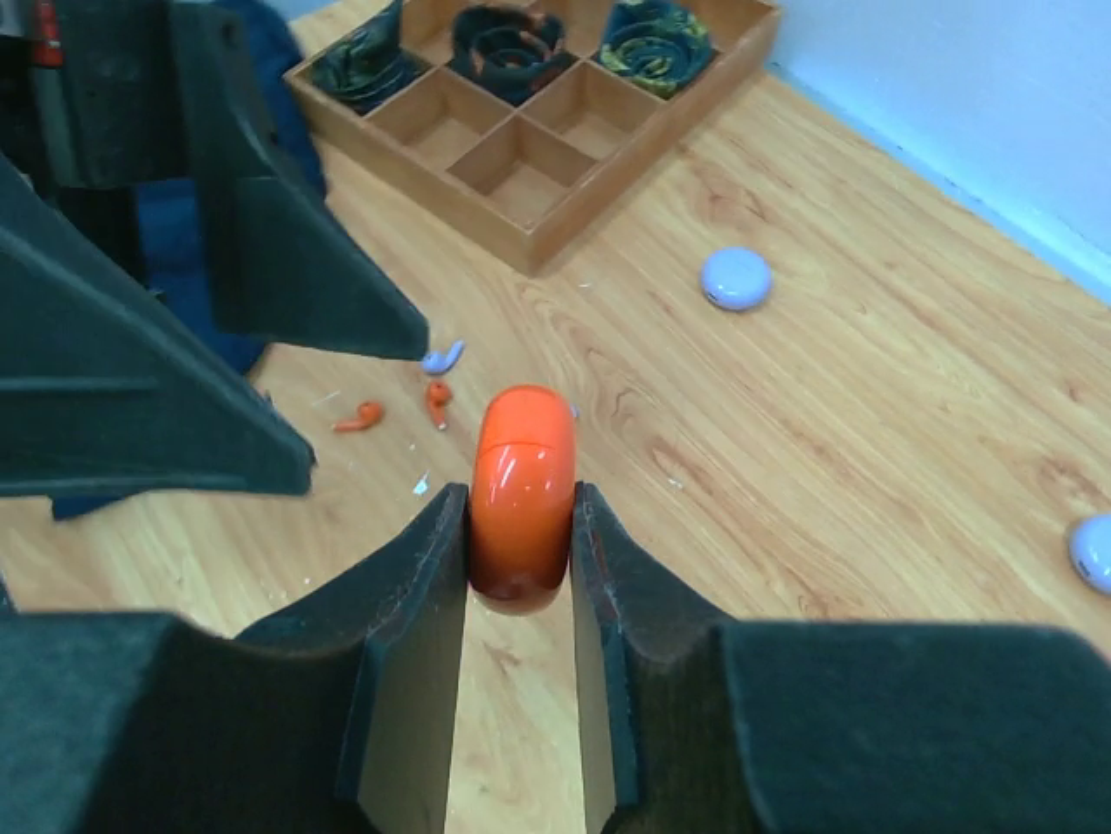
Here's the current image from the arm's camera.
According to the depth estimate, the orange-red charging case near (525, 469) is 125 millimetres from the camera.
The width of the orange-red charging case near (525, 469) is 19 millimetres.
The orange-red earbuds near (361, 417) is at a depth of 440 millimetres.
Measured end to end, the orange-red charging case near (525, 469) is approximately 44 millimetres.
